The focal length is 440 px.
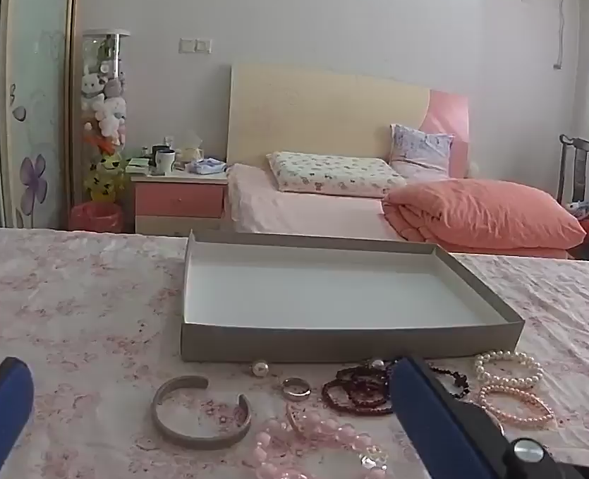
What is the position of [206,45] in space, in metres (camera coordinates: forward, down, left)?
(2.182, -1.071, 0.450)

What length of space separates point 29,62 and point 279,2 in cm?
138.6

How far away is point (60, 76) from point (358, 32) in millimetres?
1694

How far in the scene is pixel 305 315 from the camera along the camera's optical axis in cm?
42.7

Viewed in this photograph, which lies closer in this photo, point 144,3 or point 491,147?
point 144,3

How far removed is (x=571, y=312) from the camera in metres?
0.514

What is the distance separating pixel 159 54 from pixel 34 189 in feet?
3.323

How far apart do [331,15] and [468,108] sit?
105.6 centimetres

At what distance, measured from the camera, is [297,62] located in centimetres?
232.3

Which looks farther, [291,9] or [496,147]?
[496,147]

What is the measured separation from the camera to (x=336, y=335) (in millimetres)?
344

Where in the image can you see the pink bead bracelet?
(322,463)

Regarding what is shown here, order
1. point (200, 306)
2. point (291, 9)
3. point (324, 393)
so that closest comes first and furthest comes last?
point (324, 393) → point (200, 306) → point (291, 9)

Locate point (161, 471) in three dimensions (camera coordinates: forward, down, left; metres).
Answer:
(0.226, 0.141, 0.075)

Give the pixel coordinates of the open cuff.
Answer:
[202,413]

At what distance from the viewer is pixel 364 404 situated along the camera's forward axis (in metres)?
0.314

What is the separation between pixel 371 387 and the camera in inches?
13.05

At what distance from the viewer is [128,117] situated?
2217 millimetres

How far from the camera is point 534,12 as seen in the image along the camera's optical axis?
2.513m
